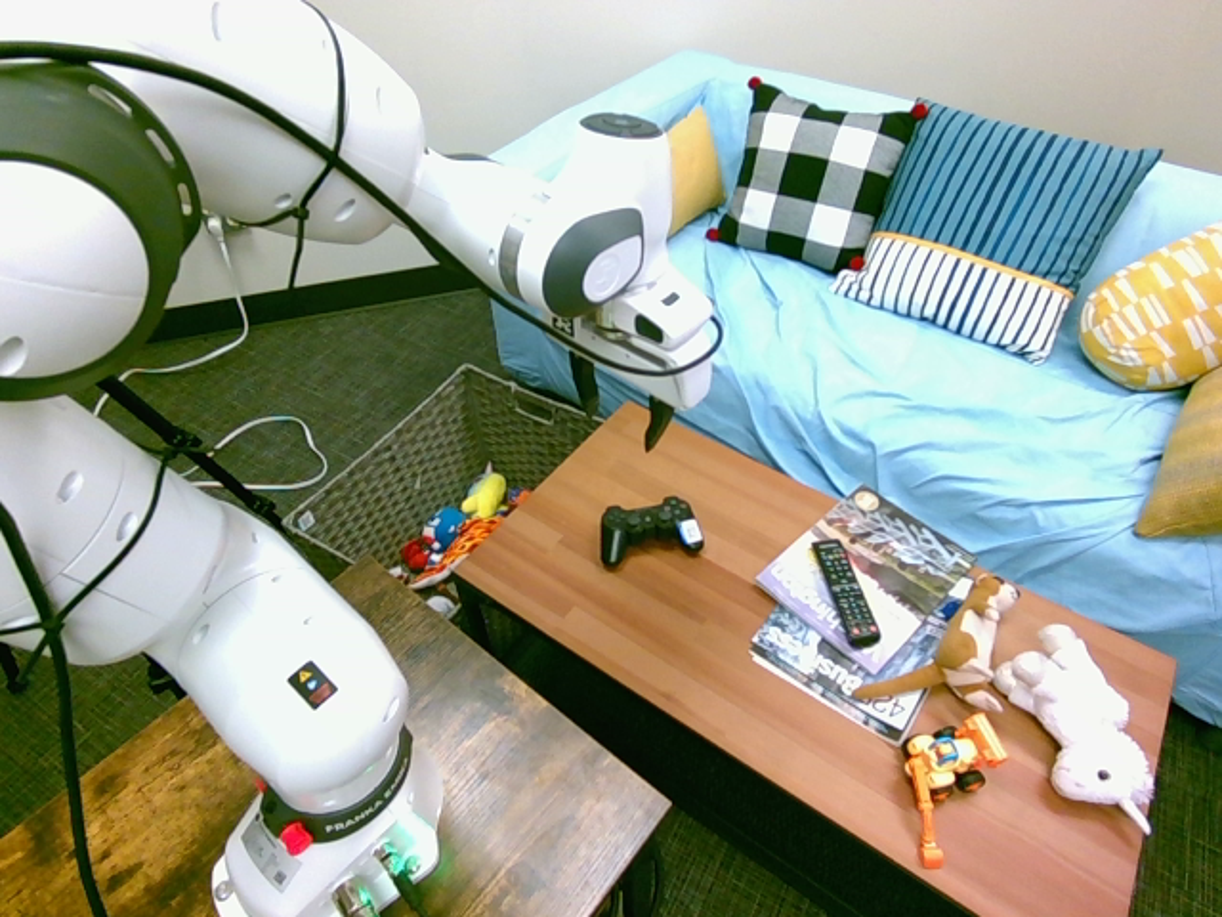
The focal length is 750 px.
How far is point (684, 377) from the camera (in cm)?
69.7
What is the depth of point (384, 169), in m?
0.38
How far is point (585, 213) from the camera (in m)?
0.56
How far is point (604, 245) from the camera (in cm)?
56.6
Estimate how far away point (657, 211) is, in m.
0.63
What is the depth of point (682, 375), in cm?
69.6
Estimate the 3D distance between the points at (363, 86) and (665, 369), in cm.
40.6
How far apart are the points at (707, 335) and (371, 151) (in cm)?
39.9
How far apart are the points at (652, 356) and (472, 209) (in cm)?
22.0
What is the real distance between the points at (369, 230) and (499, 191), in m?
0.21
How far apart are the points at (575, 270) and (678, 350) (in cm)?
15.4
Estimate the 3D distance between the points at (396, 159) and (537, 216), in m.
0.20
